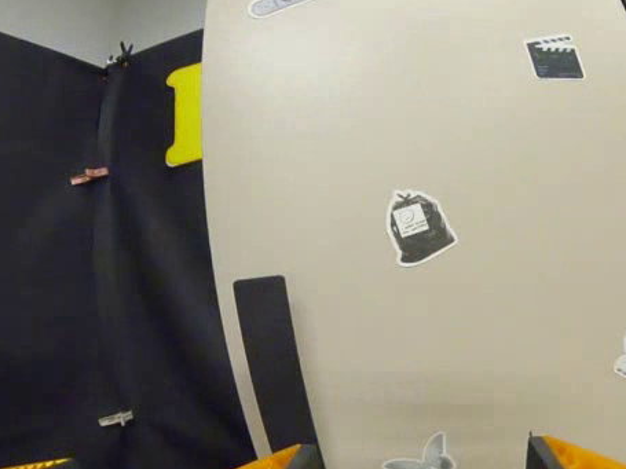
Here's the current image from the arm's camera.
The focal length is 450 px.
(1) Which is closer to where the photo was taken from, the spot at (167,132) or the spot at (222,286)?
Solution: the spot at (222,286)
(2) distance from the spot at (167,132) to the spot at (377,95)?
Solution: 71.7 centimeters
(3) What's the z-distance of the spot at (584,30) from the camera?
Solution: 29.4 centimeters
(4) What's the depth to the spot at (377,95)?
Solution: 31.7 centimeters
